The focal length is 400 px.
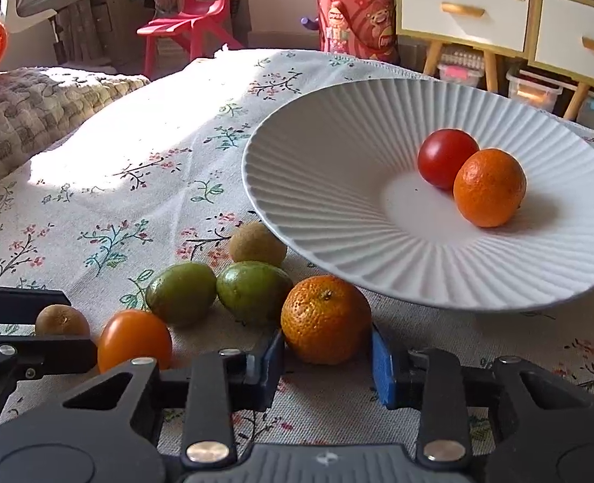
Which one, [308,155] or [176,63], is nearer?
[308,155]

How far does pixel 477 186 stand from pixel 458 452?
0.158 m

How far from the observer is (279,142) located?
0.220m

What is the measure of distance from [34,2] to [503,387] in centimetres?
182.1

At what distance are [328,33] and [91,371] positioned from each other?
1239 millimetres

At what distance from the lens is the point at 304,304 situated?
5.23 inches

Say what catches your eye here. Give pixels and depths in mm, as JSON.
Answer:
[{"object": "white ribbed plate", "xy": [328, 176], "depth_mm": 221}, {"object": "dimpled mandarin", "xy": [325, 319], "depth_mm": 129}, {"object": "orange tomato", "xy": [134, 345], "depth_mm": 142}, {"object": "smooth mandarin", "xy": [488, 187], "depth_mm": 180}, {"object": "red tomato", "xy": [446, 156], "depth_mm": 213}]

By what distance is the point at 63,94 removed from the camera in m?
0.370

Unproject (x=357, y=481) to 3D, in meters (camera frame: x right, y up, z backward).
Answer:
(0.008, -0.034, -0.050)

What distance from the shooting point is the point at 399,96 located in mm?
264

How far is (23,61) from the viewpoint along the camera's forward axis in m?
1.375

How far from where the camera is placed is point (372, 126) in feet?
0.832

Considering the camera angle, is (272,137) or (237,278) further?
(272,137)

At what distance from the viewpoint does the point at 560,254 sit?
0.507 feet

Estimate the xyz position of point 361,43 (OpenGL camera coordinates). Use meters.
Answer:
(0.193, 0.616, -1.129)

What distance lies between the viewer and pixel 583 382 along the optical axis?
130 mm

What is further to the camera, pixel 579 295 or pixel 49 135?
pixel 49 135

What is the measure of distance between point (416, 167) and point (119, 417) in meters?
0.225
